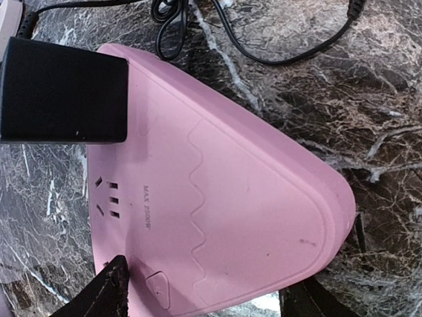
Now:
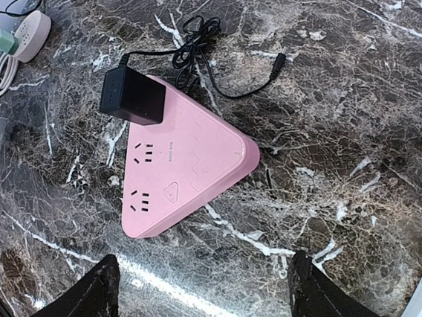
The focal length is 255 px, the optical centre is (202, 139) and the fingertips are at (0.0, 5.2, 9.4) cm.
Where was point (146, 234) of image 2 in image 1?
out of view
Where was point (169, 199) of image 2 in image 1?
[156, 299]
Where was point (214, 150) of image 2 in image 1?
[239, 226]
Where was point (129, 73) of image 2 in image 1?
[16, 52]
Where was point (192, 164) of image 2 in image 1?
[191, 245]
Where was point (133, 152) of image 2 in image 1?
[94, 192]
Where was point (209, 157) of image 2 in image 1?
[227, 240]
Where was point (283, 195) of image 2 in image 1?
[386, 263]
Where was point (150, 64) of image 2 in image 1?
[124, 27]
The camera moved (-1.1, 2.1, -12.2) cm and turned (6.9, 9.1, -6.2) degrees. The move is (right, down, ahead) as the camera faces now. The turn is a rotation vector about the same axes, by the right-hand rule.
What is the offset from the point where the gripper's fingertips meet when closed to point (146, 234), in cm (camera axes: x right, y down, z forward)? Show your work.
Same point in image 1: out of view, so can't triangulate
Depth ≈ 20.4 cm
Right of the camera ≈ -4.8 cm
Down from the camera ≈ 8.0 cm
Offset = (right, down, depth) - fingertips = (-4.8, 8.0, 20.4) - (0.0, 5.2, 9.4) = (-4.8, 2.8, 11.0) cm
Is that point where the fingertips would close? no
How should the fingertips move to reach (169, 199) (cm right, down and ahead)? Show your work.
Same point in image 1: (156, 299)
Lens distortion: too large to triangulate
Depth ≈ 19.3 cm
Right of the camera = (x - centre x) · depth / focal length = (169 - 202) · 19.3 / 255 = -2.5 cm
Down from the camera = (y - centre y) · depth / focal length = (199 - 139) · 19.3 / 255 = 4.5 cm
Offset = (right, down, depth) - fingertips = (-2.5, 4.5, 19.3) - (0.0, 5.2, 9.4) = (-2.5, -0.7, 9.9) cm
Is that point where the fingertips would close? no
